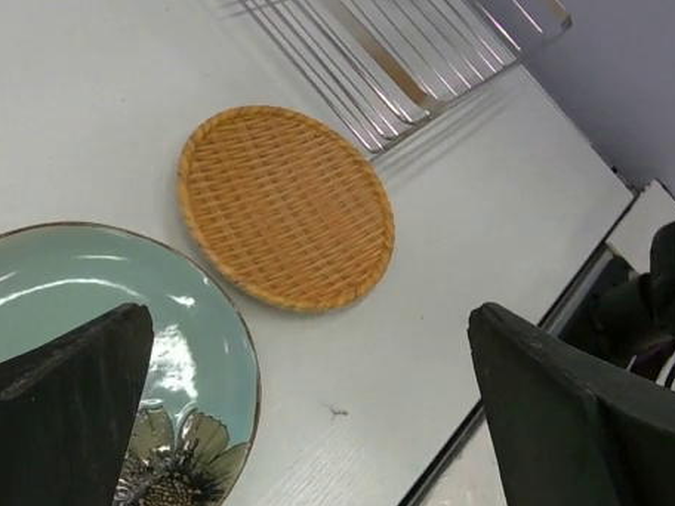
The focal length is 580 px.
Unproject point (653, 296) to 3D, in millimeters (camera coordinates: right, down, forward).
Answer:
(271, 37, 497)

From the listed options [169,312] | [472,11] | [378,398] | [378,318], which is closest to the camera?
[169,312]

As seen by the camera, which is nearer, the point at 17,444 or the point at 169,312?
the point at 17,444

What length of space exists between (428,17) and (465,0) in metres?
0.10

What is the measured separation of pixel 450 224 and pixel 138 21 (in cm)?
32.4

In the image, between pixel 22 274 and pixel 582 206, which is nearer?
pixel 22 274

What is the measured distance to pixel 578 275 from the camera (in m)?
0.60

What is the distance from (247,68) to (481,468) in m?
0.38

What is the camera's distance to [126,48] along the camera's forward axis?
0.45 metres

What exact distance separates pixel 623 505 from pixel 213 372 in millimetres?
313

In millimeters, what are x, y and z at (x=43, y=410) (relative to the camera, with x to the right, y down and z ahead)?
(-49, 26, 95)

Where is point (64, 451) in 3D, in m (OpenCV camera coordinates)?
(-0.048, 0.035, 0.102)

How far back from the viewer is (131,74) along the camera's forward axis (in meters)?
0.44

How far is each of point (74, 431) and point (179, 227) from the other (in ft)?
1.01

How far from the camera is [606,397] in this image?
83 millimetres

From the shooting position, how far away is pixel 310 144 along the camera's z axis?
0.49 m

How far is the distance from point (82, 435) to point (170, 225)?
1.002 feet

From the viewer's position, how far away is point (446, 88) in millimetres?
643

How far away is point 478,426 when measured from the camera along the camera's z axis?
17.75 inches

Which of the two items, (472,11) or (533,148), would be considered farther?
(472,11)

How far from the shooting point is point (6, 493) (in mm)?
85

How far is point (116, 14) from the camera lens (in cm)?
46.5

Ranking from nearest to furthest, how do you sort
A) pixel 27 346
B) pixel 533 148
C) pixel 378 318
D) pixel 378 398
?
pixel 27 346, pixel 378 398, pixel 378 318, pixel 533 148
